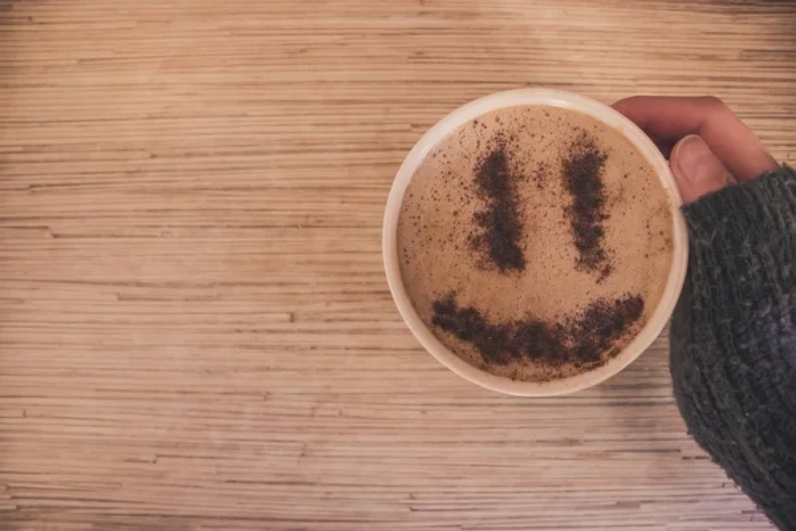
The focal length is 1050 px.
Width across the white ceramic cup, please.
Around 9.5 cm
If I'm looking through this camera, how far away is the white ceramic cup?
Around 32.9 cm
